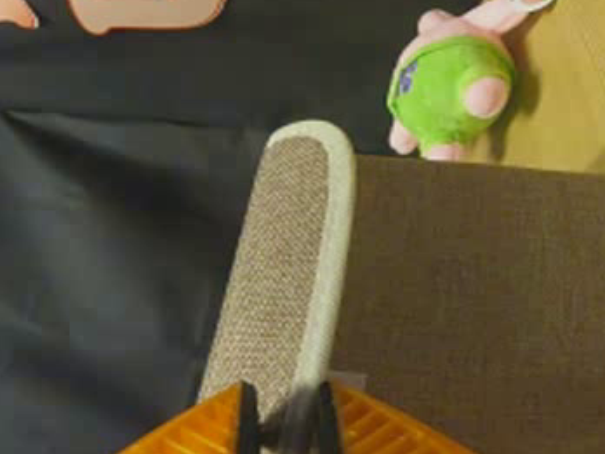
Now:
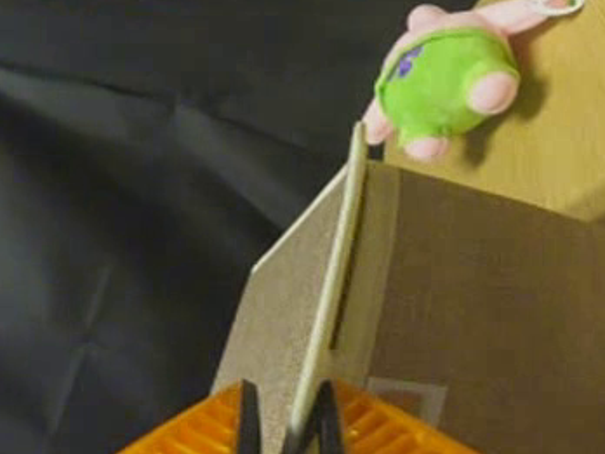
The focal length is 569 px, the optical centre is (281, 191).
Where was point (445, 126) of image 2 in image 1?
[457, 131]
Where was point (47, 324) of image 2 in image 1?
[160, 344]
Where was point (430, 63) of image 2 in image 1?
[425, 77]
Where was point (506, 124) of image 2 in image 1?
[515, 121]
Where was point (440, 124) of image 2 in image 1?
[452, 130]
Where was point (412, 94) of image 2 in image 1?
[418, 107]
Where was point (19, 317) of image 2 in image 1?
[133, 340]
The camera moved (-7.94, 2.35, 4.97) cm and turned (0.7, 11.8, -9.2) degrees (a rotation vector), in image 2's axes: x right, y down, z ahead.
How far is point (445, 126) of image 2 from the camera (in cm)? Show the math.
Match in image 1: (457, 131)
Lens distortion: too large to triangulate
Depth by eye ≈ 45.0 cm
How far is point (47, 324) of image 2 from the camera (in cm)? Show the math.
Match in image 1: (160, 344)
Lens distortion: too large to triangulate
Depth by eye ≈ 87.2 cm
